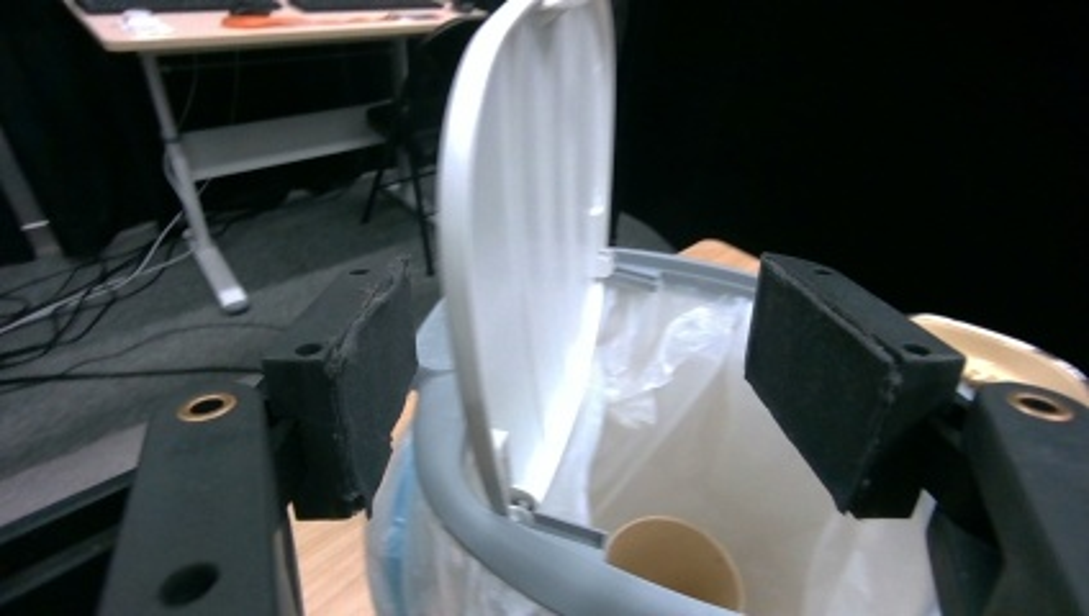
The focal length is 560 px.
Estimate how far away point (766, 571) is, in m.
0.29
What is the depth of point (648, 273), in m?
0.28
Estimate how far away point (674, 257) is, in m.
0.28
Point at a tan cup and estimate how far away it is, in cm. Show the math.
Position in the image: (674, 563)
Edge pixels: (614, 532), (739, 579)
Size in pixels = sqrt((739 - 614)^2 + (579 - 532)^2) = 134 px
Actual size ≈ 6.8 cm
Depth = focal length * actual size / size in pixels = 560 * 6.8 / 134 = 28.4 cm
